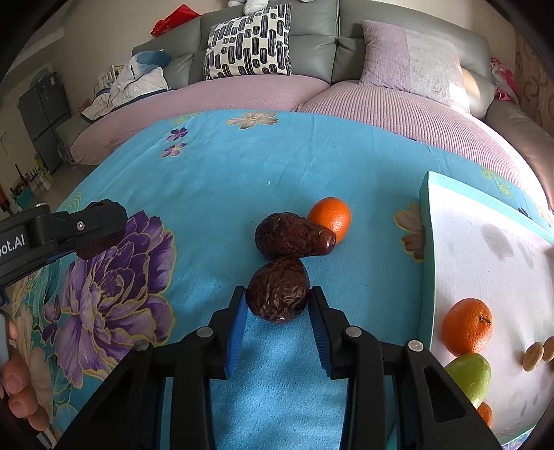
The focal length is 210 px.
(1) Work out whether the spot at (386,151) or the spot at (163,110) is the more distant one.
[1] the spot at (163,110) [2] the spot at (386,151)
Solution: 1
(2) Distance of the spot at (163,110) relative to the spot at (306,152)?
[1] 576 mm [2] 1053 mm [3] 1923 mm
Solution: 1
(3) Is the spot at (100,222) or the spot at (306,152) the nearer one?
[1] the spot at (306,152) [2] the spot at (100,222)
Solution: 2
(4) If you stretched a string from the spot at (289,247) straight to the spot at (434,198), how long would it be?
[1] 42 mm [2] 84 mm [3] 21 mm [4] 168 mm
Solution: 4
